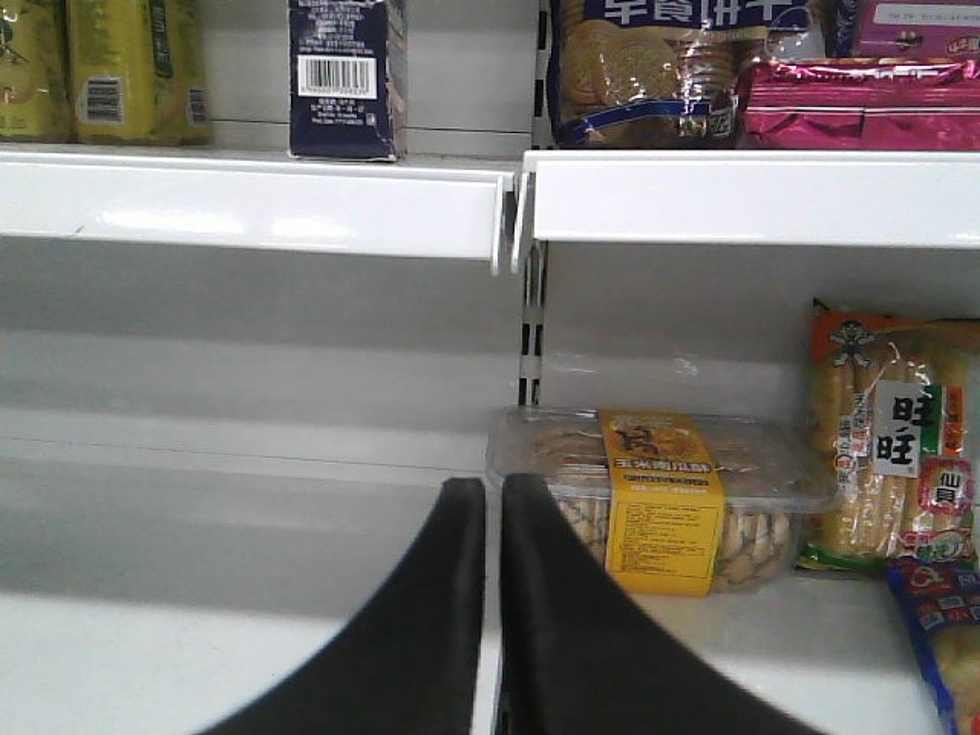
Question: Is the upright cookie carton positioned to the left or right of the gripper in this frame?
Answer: left

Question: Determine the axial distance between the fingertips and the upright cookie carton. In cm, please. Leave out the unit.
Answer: 22.0

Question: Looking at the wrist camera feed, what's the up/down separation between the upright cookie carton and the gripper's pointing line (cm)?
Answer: up by 6.0

